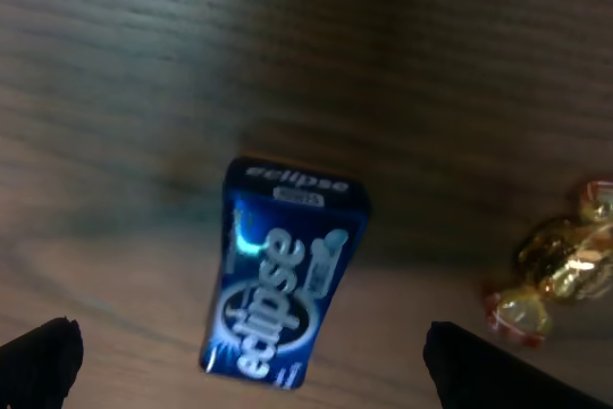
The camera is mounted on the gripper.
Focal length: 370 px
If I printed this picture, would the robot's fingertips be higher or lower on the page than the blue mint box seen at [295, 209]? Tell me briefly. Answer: The robot's fingertips are lower in the picture.
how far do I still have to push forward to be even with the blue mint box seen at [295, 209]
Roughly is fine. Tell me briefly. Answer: Approximately 10 mm.
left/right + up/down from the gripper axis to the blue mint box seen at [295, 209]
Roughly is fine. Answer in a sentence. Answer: Move the gripper 9 mm to the right and 29 mm up.
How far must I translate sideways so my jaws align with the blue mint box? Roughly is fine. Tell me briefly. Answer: Roughly 9 mm to the right.
